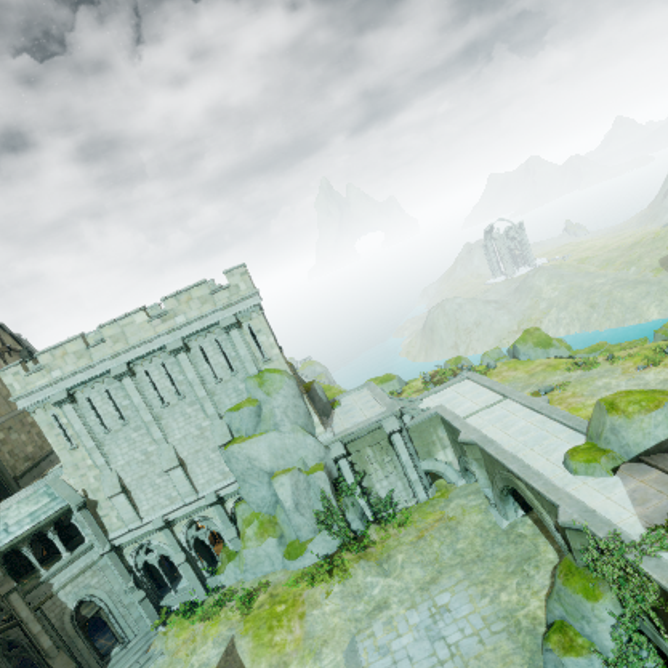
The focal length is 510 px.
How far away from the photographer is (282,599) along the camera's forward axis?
984 inches

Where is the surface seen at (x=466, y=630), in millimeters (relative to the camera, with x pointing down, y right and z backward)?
(12146, 5429, -19441)

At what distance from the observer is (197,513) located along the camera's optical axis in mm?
29074

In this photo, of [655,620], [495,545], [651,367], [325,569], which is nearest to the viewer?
[655,620]

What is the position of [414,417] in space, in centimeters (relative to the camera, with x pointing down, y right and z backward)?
(522, 491, -3066)

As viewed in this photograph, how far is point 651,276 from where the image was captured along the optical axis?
6890cm

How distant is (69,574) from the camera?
88.4 feet

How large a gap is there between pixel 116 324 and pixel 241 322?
254 inches

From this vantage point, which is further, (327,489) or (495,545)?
(327,489)

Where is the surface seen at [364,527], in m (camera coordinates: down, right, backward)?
(11.45, 1.80, -28.81)

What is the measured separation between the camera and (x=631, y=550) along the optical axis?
1346 centimetres

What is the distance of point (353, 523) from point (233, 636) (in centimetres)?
855

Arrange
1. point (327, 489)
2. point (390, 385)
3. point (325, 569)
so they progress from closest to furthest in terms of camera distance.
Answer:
point (325, 569) → point (327, 489) → point (390, 385)

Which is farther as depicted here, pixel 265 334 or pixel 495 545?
pixel 265 334

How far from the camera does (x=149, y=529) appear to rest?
93.9ft

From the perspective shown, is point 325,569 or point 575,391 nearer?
point 325,569

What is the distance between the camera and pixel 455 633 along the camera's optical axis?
19.5m

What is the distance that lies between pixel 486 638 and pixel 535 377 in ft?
87.8

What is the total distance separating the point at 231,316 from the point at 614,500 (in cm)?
2035

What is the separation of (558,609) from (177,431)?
69.1ft

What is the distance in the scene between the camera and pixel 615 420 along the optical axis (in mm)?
18036

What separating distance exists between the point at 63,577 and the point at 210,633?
8.49m

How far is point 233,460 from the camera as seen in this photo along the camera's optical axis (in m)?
28.0
